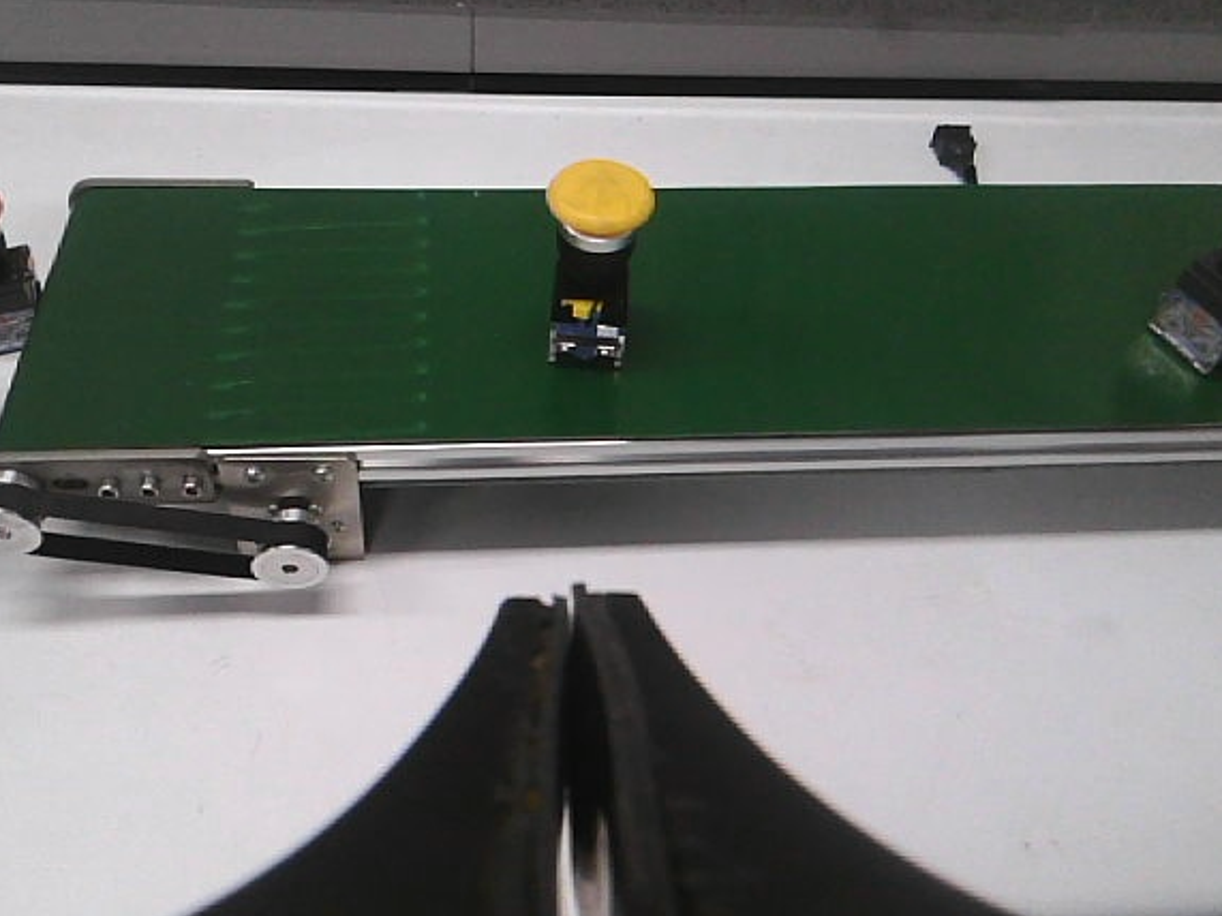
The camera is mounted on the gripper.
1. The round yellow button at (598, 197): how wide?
3.7 cm
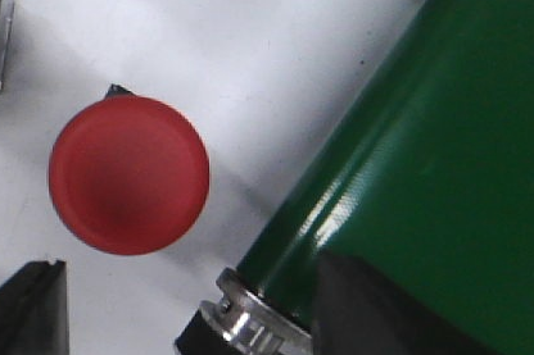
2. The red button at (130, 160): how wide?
3.7 cm
